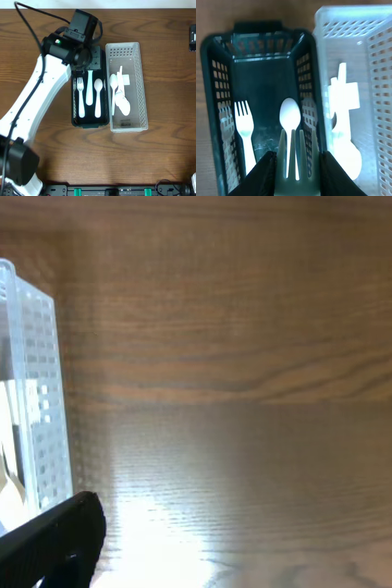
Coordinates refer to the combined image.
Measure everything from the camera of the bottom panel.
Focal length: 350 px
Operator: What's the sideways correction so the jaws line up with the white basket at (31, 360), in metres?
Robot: 0.179 metres left to line up with the white basket at (31, 360).
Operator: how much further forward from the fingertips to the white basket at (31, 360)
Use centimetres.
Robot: Estimated 20.1 centimetres.
